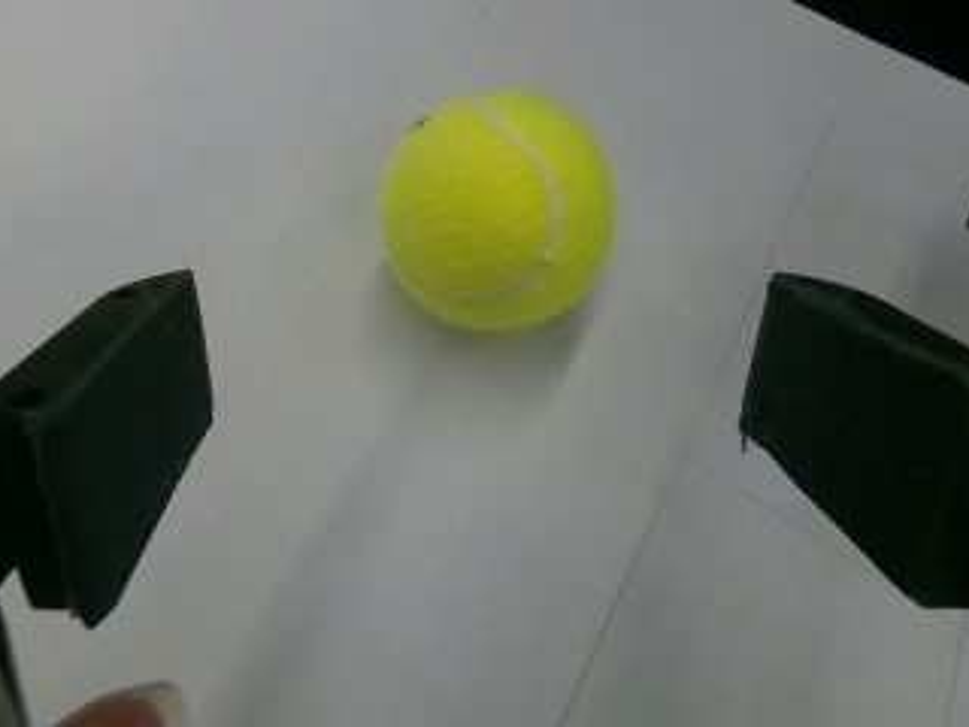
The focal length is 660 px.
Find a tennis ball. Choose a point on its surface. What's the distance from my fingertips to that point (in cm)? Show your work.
Where the fingertips would meet: at (465, 335), depth ≈ 10.8 cm
Tennis ball: at (495, 189), depth ≈ 15.6 cm
Forward = object depth - fingertip depth = 15.6 - 10.8 = 4.8 cm
Right of the fingertips ≈ 0.9 cm
Down from the fingertips ≈ -3.7 cm
Total distance = √(forward² + right² + down²) = √(4.8² + 0.9² + (-3.7)²) = 6.1 cm
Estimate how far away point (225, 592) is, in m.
0.165
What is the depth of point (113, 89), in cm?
23.2
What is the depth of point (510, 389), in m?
0.202
